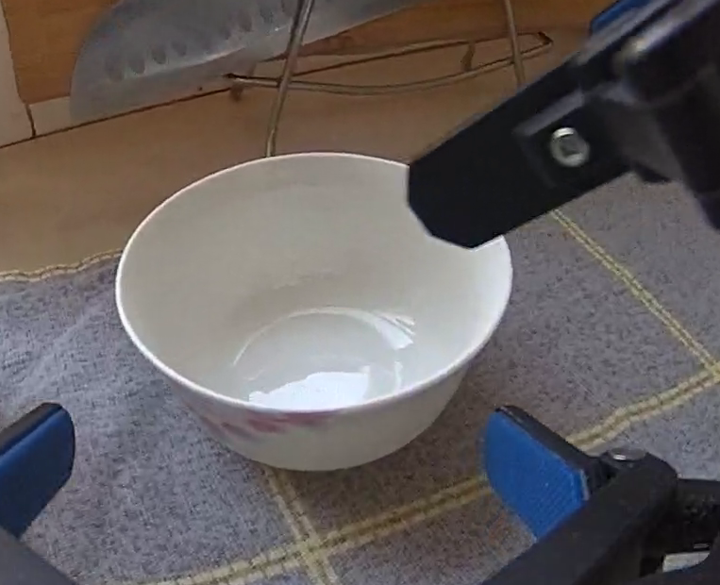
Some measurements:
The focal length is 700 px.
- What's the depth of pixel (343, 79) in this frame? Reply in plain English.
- About 15.3 inches.
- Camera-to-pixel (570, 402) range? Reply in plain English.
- Pixel (570, 402) sits about 8.8 inches away.
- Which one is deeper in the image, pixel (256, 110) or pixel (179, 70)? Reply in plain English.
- Looks like pixel (256, 110).
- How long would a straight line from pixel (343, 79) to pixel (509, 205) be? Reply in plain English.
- My estimate is 11.8 inches.
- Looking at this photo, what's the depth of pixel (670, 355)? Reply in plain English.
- Estimated at 9.3 inches.
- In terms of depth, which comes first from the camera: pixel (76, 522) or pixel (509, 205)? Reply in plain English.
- Going with pixel (509, 205).
